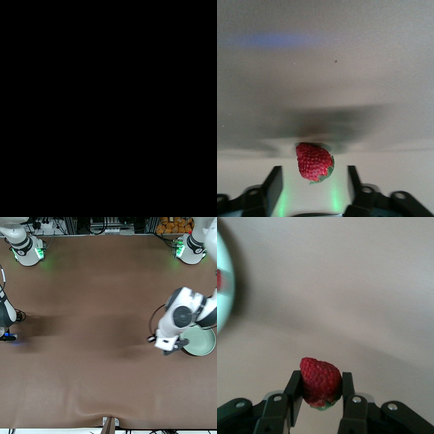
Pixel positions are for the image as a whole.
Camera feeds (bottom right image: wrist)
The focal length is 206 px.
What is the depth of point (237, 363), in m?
0.287
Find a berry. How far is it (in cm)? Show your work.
Location: (320, 381)
Opposite edges: (320, 361), (320, 409)
Span in the image = 409 - 361 = 48 px
Real span ~ 3.3 cm
Distance = focal length * real span / span in the image = 206 * 3.3 / 48 = 14.2 cm
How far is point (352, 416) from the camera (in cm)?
9.8
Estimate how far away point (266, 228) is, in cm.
24.1
